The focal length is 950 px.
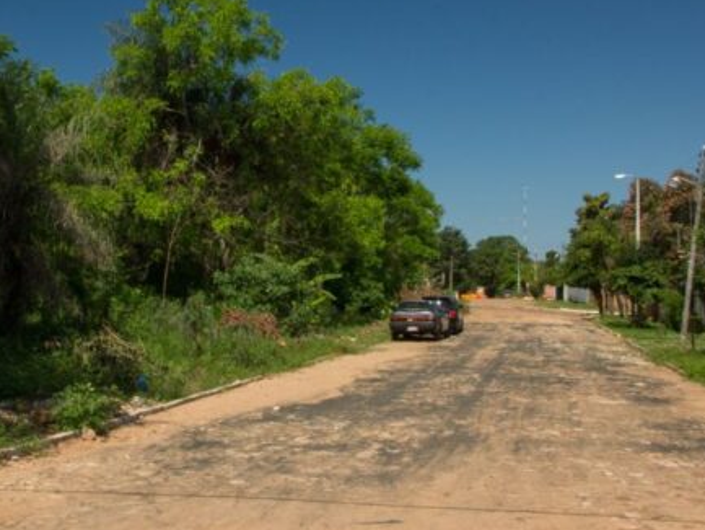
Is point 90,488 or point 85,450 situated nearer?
point 90,488

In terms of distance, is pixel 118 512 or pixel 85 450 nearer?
pixel 118 512

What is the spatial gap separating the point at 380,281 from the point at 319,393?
34.3 metres

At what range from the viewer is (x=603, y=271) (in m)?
53.9

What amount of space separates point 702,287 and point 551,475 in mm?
35777

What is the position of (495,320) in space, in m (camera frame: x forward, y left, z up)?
(57.11, -8.21, -3.21)

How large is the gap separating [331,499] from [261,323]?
1893 centimetres

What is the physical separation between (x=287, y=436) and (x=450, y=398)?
5.23 metres

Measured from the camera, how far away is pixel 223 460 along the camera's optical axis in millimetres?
10448

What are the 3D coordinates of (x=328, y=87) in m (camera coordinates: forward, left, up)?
(31.50, 0.83, 5.87)

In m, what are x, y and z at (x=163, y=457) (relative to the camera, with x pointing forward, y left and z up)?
(10.60, 2.13, -2.17)

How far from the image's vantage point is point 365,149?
4837 centimetres

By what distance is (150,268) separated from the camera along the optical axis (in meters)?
30.1

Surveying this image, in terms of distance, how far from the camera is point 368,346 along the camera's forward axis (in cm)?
3257

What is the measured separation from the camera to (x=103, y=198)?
2277 centimetres

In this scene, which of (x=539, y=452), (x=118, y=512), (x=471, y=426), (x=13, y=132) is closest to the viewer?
(x=118, y=512)

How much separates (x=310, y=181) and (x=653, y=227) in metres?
22.6

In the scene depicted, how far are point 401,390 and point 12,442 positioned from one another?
9.13 meters

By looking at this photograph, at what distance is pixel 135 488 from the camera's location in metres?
8.85

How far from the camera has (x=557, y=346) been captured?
3324 centimetres

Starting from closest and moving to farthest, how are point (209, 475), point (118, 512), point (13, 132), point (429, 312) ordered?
point (118, 512) < point (209, 475) < point (13, 132) < point (429, 312)

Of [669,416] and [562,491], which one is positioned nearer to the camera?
[562,491]

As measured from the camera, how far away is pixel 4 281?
17.0m
